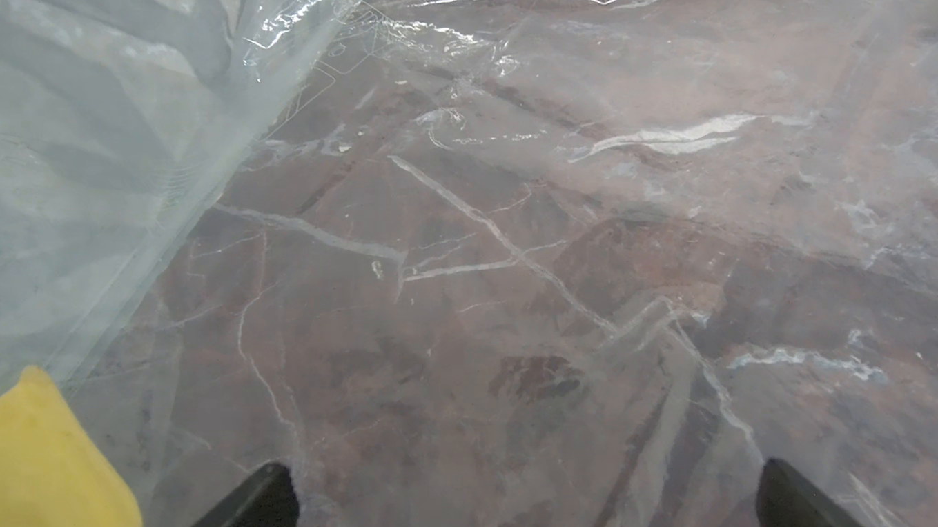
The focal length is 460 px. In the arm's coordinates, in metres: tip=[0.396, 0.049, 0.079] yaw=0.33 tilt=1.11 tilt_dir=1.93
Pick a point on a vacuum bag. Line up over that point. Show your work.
Vacuum bag: at (584, 243)
Spot straight below the gripper: (540, 522)
Offset right in the image ≈ 0.021 m
Offset up in the image ≈ 0.099 m
Image right, in the arm's axes = (cos(yaw), sin(yaw)) = (cos(0.33), sin(0.33)) = (0.946, 0.324)
Image up, in the arm's axes = (-sin(yaw), cos(yaw)) = (-0.324, 0.946)
Move = offset right × image right + offset up × image up = 0.021 × (0.946, 0.324) + 0.099 × (-0.324, 0.946) = (-0.012, 0.100) m
Target = tip + move = (0.396, 0.049) + (-0.012, 0.100) = (0.384, 0.149) m
Length of the move = √((-0.012)² + 0.100²) = 0.101 m
Lined up before the move (within 0.02 m)? 0.101 ≥ 0.02, so no
